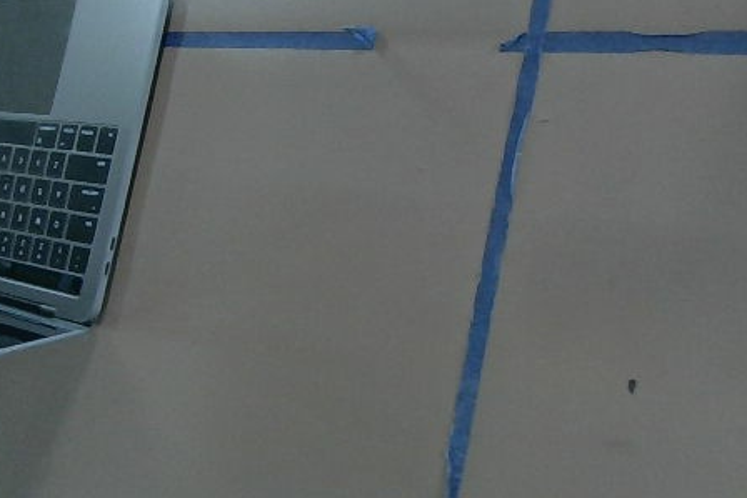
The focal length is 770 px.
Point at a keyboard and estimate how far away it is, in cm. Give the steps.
Pixel: (12, 185)
Edge pixels: (0, 276), (20, 121)
Size in pixels = sqrt((20 - 0)^2 + (276 - 121)^2) = 156 px
Real size: about 10.5 cm
Distance = focal length * real size / size in pixels = 770 * 10.5 / 156 = 51.8 cm
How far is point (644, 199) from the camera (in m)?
0.32
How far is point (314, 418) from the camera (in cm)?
37.9
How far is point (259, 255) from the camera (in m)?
0.41
